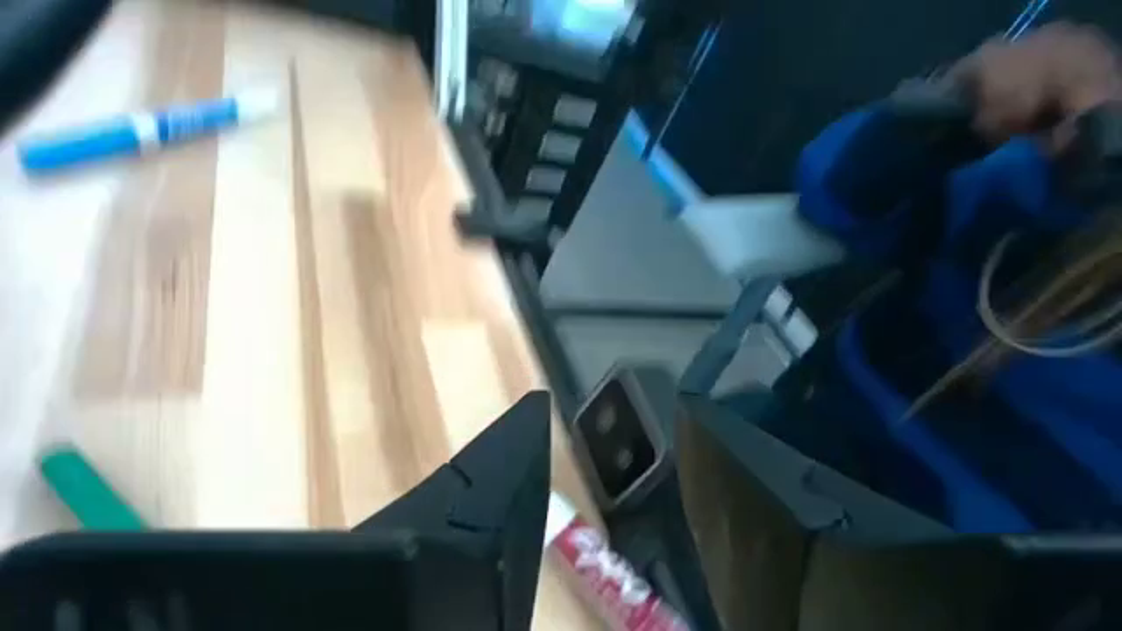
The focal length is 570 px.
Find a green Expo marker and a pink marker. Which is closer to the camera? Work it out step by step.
Green Expo marker: pixel (99, 507), depth ≈ 16.4 cm
Pink marker: pixel (617, 589), depth ≈ 20.1 cm
Compare the depths: 16.4 < 20.1
Closer: green Expo marker
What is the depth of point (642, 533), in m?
0.223
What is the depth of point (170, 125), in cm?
28.6
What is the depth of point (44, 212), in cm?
23.3
